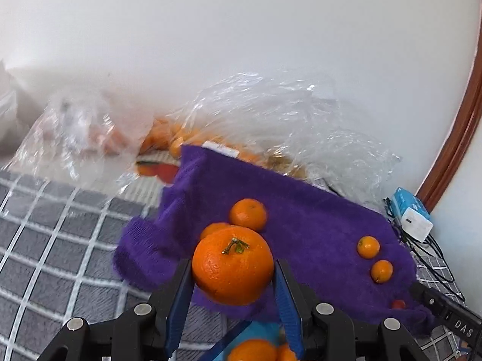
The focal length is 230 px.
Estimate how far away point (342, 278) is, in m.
0.25
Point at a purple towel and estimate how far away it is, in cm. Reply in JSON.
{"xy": [312, 230], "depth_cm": 30.8}
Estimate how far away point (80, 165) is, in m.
0.23
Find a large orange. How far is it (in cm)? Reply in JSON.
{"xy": [232, 269], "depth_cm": 9.9}
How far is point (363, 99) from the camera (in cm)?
40.4
